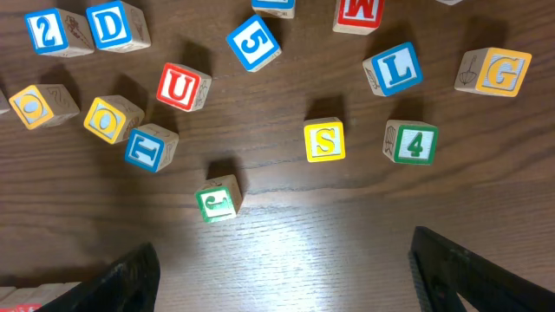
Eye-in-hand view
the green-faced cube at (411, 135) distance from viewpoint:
214 millimeters
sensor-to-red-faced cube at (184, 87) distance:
219 millimeters
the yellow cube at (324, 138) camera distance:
220 millimeters
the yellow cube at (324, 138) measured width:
30 millimeters
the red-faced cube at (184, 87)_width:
37 millimeters
